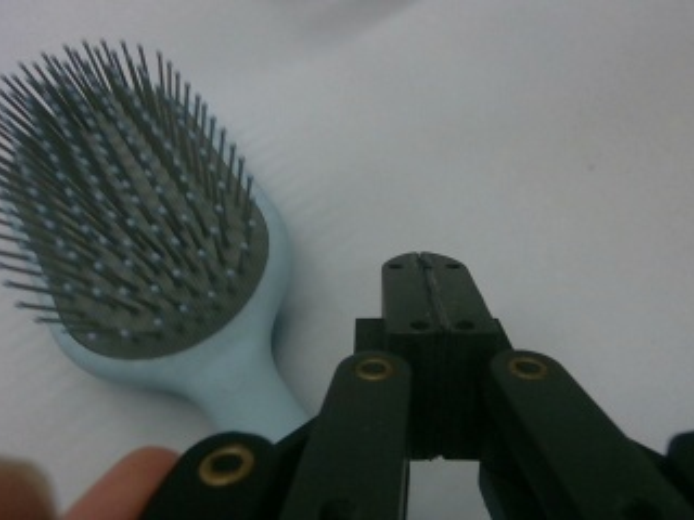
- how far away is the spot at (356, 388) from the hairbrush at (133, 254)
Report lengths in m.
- Approx. 0.090 meters.
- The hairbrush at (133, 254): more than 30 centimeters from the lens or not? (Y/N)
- N.
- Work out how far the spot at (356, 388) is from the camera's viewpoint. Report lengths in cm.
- Approx. 6.7 centimeters.
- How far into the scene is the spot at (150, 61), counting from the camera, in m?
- Approx. 0.212 meters.
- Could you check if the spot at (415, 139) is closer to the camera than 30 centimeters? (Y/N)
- Y.
